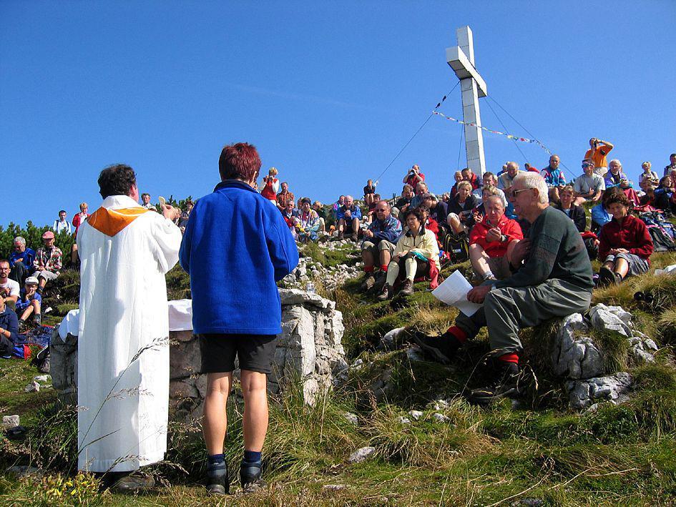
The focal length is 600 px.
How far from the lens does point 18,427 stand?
203 inches

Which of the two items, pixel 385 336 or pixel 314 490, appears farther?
pixel 385 336

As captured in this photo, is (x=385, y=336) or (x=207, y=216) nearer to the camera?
(x=207, y=216)

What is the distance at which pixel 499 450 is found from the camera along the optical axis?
3967mm

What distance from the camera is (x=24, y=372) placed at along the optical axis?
7930mm

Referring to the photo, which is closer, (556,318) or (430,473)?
(430,473)

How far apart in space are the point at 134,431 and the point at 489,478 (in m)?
2.31

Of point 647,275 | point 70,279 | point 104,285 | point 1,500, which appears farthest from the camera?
point 70,279

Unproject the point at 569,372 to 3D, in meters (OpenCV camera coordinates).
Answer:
(1.88, 0.96, 4.85)

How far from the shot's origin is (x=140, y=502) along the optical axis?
11.3ft

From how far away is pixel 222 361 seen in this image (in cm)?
361

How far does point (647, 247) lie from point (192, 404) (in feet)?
18.4

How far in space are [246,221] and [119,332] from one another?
4.11 feet

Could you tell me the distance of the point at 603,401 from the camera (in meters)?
4.43

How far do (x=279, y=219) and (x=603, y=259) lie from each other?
16.6 feet

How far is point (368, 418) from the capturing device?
478cm

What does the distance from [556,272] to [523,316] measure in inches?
20.9

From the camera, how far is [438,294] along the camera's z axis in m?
5.41

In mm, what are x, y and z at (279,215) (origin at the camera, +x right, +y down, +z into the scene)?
(-384, -248, 3910)

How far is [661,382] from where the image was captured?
4.46 meters

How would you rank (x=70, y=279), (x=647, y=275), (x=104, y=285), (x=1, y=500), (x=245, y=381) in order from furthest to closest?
(x=70, y=279), (x=647, y=275), (x=104, y=285), (x=245, y=381), (x=1, y=500)

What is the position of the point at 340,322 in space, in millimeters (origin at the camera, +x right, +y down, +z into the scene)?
(29, 699, 6020)

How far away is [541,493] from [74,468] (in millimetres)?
3242
